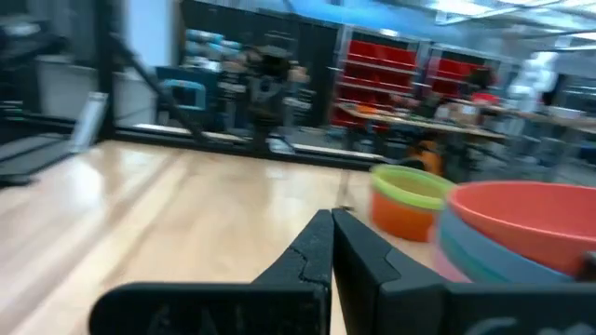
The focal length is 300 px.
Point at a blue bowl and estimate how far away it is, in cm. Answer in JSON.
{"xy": [514, 268], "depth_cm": 17.7}
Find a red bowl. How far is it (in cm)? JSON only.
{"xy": [533, 215], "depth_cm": 27.2}
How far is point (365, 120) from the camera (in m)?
3.219
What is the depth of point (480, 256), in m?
0.194
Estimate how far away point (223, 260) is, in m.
0.365
